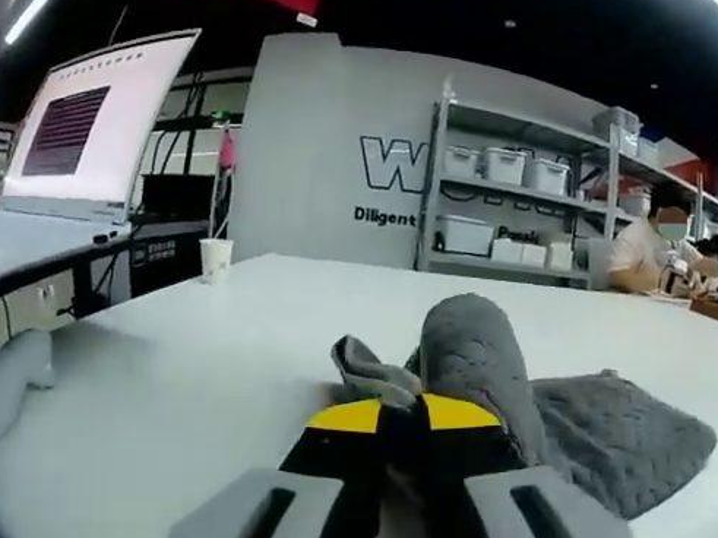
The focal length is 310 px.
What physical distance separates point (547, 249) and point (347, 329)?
2443 millimetres

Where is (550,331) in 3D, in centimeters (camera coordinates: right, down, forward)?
(34.3, 11.6, 47.5)

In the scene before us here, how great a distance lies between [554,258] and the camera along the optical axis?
87.34 inches

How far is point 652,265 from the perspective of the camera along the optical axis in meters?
0.93

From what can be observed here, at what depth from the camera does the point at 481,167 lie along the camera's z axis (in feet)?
6.92

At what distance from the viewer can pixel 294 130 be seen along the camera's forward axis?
2504 millimetres

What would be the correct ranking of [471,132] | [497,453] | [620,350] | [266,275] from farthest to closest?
[471,132]
[266,275]
[620,350]
[497,453]

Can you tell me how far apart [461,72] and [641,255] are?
2344mm

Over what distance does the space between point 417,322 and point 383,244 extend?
221.1 cm

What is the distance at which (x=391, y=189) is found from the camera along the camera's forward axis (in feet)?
8.57

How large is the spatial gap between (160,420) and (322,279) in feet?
1.84

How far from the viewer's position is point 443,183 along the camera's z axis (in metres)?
2.38

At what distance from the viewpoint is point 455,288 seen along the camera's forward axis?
788mm

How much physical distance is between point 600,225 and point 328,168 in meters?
2.76

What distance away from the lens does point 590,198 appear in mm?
2262

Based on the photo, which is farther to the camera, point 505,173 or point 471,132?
point 471,132

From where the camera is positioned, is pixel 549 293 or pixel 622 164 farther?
pixel 622 164

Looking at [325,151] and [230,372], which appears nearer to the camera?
[230,372]

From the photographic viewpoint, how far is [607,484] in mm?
105

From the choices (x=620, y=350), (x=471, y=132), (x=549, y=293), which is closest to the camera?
(x=620, y=350)

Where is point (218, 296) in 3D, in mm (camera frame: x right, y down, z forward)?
(-252, 48, 512)

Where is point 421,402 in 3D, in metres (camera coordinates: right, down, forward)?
(0.021, 0.048, 0.102)

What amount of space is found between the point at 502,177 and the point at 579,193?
959 mm
